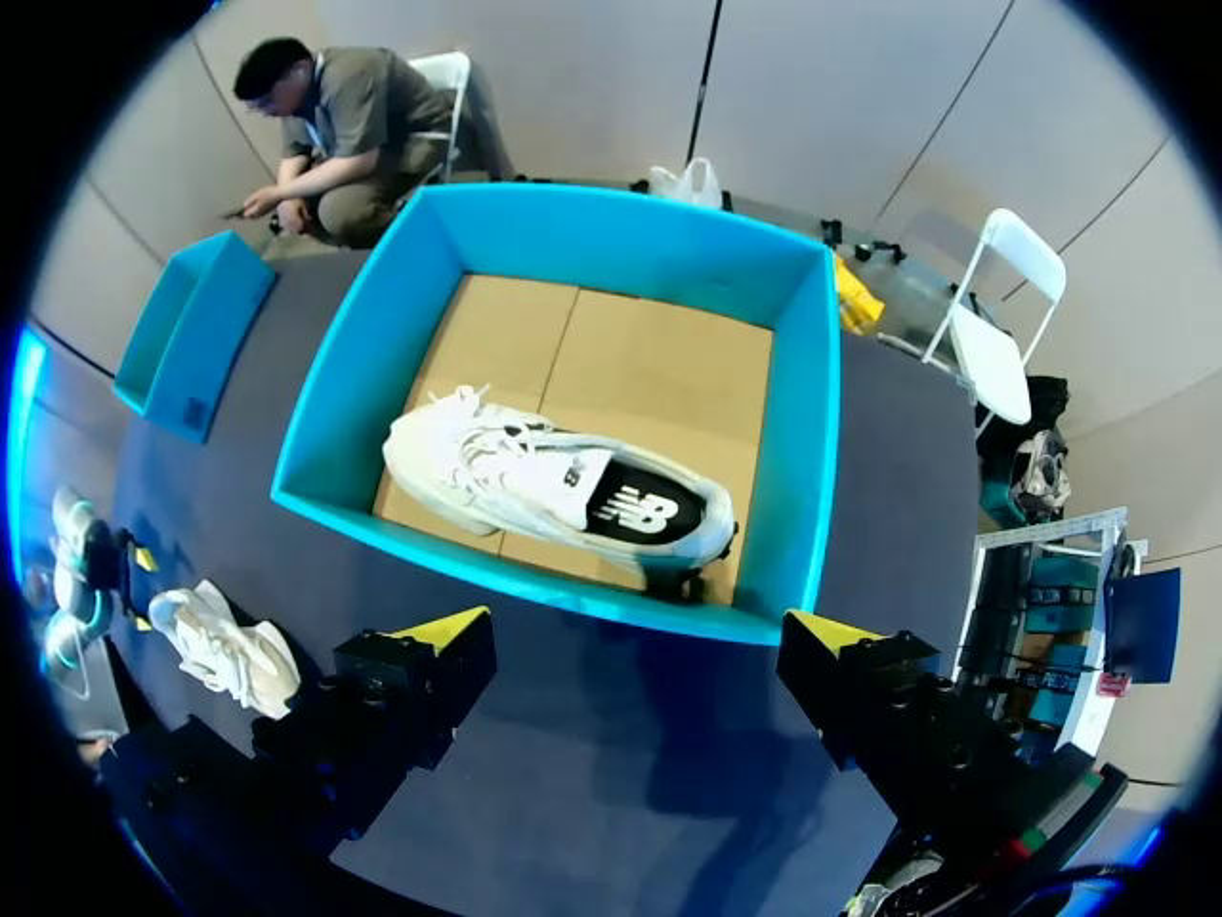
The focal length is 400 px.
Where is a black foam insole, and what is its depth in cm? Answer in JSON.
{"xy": [638, 507], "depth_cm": 30.6}
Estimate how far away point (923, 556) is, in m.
0.359
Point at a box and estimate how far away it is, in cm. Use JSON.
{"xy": [728, 266], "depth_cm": 32.2}
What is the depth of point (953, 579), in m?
0.354
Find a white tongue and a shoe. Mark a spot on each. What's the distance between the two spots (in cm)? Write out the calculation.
White tongue: at (558, 478), depth ≈ 24.3 cm
Shoe: at (489, 467), depth ≈ 26.0 cm
Difference across the image ≈ 5.2 cm
Depth difference = 26.0 − 24.3 = 1.7 cm
Straight-line distance = √(difference across the image² + depth difference²) = √(5.2² + 1.7²) = 5.5 cm
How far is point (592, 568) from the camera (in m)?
0.337
